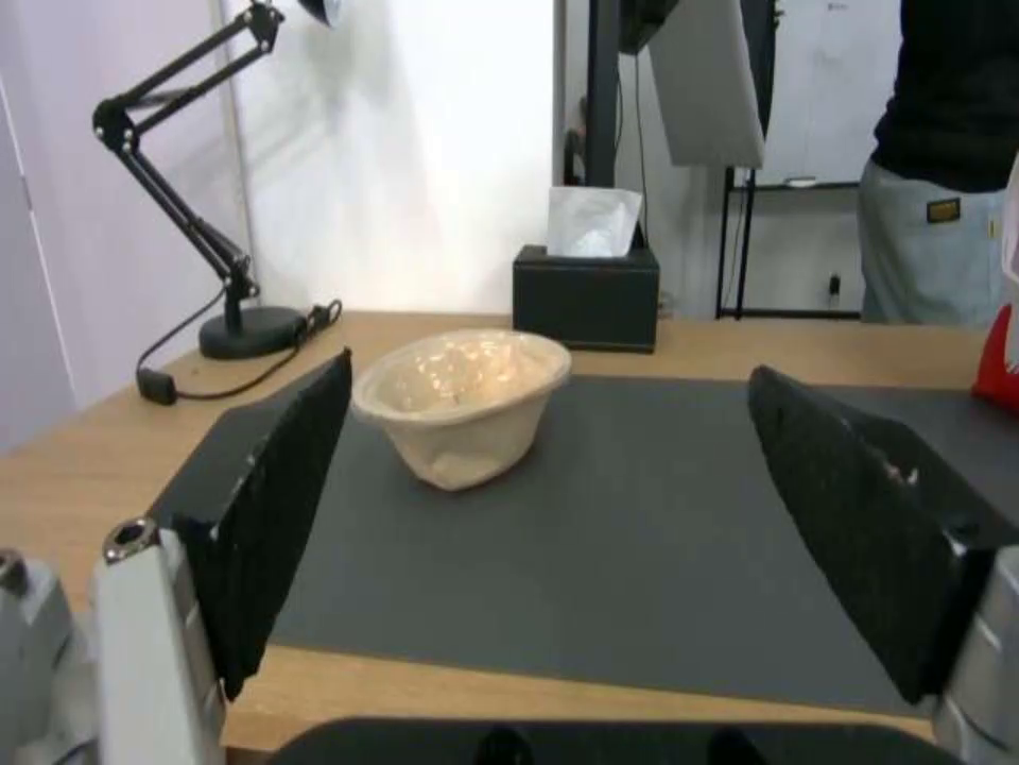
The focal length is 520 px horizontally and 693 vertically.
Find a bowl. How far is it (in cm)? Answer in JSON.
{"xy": [504, 370], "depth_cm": 53.4}
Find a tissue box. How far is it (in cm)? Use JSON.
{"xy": [592, 304], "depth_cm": 71.6}
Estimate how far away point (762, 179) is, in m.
2.574
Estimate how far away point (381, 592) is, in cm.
36.0
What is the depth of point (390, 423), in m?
0.392
